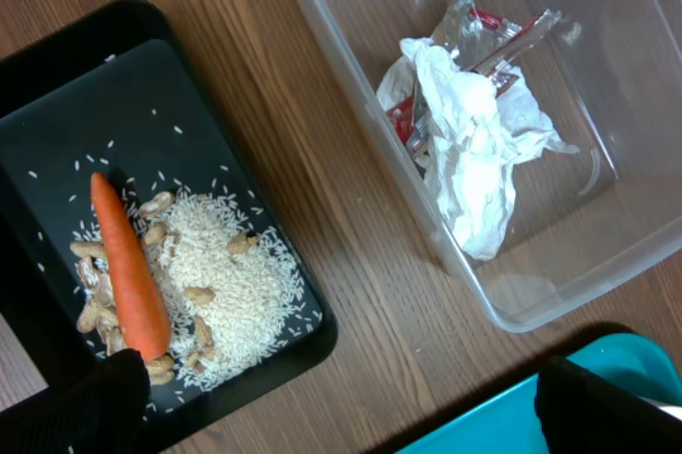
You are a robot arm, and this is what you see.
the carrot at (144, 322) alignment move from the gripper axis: Left: 13.7 cm, down: 11.0 cm.
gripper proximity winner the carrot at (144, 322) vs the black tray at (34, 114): The carrot.
